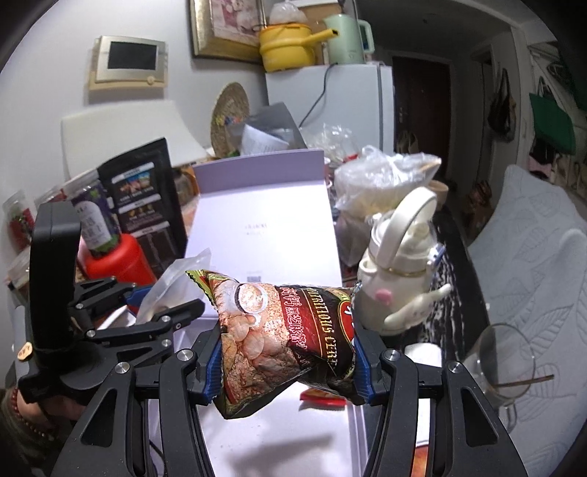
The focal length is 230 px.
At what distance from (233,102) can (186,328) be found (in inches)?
22.30

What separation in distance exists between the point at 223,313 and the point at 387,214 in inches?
8.53

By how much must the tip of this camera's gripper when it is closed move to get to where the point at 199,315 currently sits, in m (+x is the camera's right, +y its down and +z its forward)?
(-0.080, 0.021, 0.056)

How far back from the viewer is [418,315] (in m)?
0.218

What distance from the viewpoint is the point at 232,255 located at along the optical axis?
1.011 ft

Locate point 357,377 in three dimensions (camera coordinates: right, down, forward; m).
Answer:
(0.029, 0.052, 0.080)

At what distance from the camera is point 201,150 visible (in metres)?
0.500

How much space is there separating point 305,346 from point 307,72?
929 millimetres

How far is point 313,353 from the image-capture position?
0.282 ft

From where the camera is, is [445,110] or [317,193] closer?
[317,193]

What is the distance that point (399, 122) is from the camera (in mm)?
2734

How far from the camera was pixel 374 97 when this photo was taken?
2.127 feet

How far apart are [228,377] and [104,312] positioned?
146mm

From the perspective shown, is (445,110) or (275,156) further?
(445,110)

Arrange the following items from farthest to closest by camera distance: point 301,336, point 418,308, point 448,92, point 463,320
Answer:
point 448,92 → point 463,320 → point 418,308 → point 301,336

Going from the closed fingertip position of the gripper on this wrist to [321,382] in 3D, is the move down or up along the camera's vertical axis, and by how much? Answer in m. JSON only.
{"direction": "down", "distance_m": 0.026}

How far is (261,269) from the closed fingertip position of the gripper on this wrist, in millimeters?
170

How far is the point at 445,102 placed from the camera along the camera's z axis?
217.7 centimetres

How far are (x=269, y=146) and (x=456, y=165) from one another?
11.194 ft

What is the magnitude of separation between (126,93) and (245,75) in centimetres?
57.2

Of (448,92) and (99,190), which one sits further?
(448,92)

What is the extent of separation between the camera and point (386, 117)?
0.680 meters

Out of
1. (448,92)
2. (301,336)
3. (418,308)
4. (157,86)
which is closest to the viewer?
(301,336)

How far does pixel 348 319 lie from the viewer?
100mm

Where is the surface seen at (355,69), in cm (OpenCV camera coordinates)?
(24.4, -66.3, 60.5)

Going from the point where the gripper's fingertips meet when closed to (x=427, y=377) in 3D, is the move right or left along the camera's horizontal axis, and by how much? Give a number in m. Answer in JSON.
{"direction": "right", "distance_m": 0.052}

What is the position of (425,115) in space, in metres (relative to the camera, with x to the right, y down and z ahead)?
(2.034, -2.017, 2.472)
